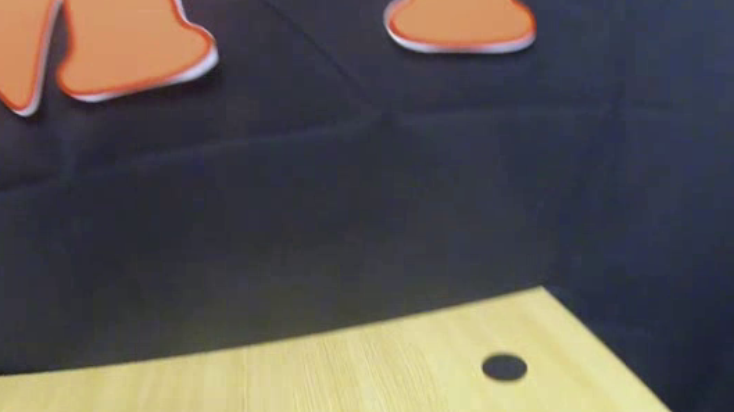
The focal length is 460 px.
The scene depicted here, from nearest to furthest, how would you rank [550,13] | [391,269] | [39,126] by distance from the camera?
[39,126] → [550,13] → [391,269]

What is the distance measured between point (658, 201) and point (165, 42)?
2.233 feet

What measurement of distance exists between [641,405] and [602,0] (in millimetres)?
529

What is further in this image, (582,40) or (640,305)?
(640,305)

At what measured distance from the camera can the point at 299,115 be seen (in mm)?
419

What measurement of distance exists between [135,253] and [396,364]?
0.342 m

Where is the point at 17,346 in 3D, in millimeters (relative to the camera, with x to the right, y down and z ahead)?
(-499, 207, 465)

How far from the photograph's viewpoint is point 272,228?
1.557ft

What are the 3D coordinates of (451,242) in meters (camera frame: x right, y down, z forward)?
(0.106, 0.049, 0.547)

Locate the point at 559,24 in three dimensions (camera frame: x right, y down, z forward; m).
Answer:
(0.216, -0.236, 0.428)

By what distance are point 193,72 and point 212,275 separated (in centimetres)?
25.9

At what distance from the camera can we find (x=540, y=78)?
457mm

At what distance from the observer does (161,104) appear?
1.236 ft

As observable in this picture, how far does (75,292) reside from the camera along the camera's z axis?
44.9 cm

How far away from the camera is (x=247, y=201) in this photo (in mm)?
450

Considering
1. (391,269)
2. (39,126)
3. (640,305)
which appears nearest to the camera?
(39,126)

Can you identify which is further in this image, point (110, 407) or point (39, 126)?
point (110, 407)

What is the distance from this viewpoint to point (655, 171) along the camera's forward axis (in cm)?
55.8

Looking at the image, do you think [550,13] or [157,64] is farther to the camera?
[550,13]

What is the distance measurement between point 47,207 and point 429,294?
488mm

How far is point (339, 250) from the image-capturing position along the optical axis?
510mm

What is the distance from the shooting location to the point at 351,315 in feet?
1.872

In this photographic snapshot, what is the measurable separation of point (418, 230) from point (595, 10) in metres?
0.379
